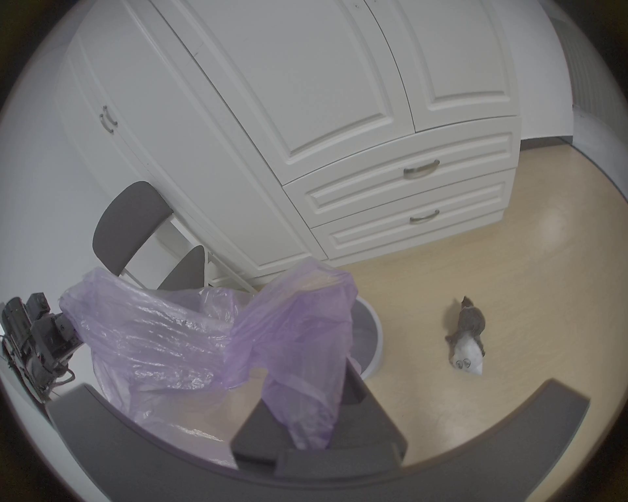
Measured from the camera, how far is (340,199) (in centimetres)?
51.0

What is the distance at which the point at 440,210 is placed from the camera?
19.58 inches

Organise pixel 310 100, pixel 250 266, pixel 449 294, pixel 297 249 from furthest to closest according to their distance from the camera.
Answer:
1. pixel 250 266
2. pixel 297 249
3. pixel 449 294
4. pixel 310 100

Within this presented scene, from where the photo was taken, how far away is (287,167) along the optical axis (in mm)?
439

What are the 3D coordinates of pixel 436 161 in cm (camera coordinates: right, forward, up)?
(33.9, 37.4, 24.9)

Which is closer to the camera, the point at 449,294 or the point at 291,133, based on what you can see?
the point at 291,133

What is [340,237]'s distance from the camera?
2.060ft

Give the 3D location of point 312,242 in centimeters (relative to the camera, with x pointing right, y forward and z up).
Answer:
(-0.5, 65.4, 3.7)

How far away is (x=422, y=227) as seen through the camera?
0.561m

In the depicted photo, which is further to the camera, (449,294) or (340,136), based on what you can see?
(449,294)

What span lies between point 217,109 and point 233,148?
0.378 ft

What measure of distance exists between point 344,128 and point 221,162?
1.169 feet

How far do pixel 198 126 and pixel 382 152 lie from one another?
0.506 m

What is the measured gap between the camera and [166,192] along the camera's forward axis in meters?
0.493

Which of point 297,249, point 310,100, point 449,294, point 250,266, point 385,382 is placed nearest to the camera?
point 310,100

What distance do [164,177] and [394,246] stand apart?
910 millimetres

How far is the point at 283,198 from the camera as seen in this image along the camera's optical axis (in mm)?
518

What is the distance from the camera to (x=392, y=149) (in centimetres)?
37.7

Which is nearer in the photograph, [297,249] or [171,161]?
[171,161]

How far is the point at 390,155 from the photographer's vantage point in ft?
1.278

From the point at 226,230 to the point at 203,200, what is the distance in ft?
0.489

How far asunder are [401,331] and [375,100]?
64.9 cm

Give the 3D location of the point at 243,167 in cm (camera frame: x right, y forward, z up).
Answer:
(-20.3, 44.1, 24.3)
